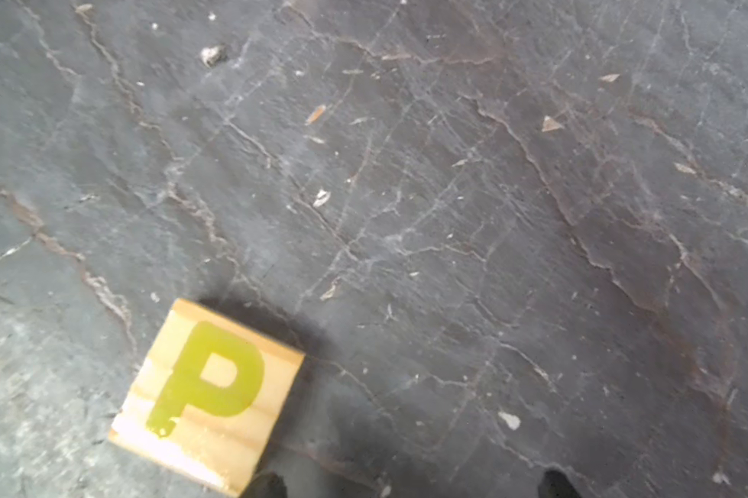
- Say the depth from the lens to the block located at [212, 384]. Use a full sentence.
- The block located at [212, 384] lies at roughly 10.8 centimetres from the camera.
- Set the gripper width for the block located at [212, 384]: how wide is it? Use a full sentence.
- The block located at [212, 384] is approximately 2.9 centimetres in width.
